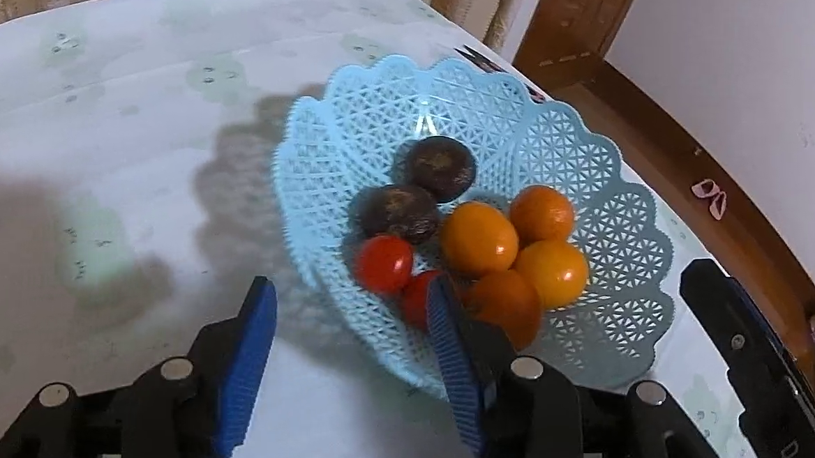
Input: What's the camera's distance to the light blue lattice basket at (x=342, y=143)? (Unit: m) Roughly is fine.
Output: 0.24 m.
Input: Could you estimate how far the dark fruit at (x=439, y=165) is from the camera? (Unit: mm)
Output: The depth is 239 mm.
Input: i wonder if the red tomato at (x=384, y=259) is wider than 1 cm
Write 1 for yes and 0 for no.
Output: 1
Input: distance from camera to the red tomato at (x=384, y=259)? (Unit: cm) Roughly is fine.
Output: The depth is 19 cm.
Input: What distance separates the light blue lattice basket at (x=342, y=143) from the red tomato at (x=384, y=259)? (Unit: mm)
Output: Just about 76 mm.
